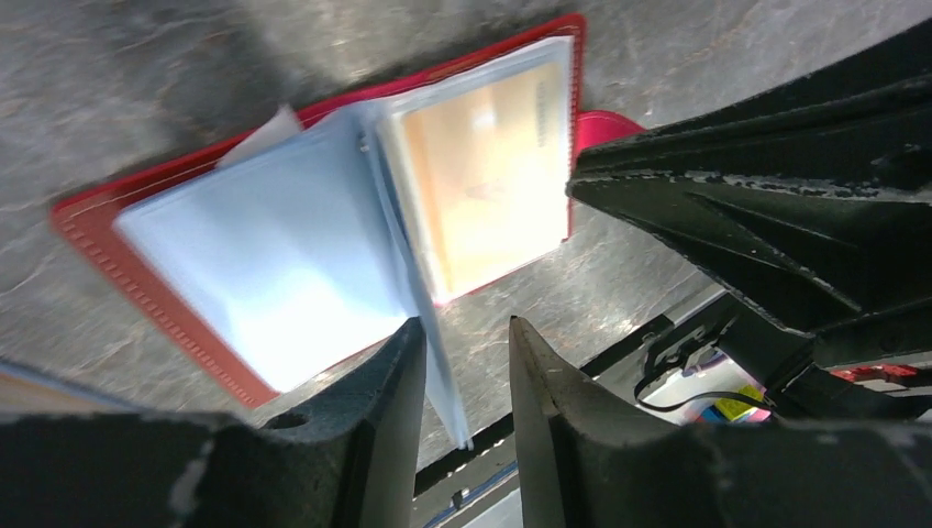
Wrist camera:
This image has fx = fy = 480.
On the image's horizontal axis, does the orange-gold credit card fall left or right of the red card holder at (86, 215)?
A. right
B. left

A

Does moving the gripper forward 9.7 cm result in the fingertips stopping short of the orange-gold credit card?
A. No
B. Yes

A

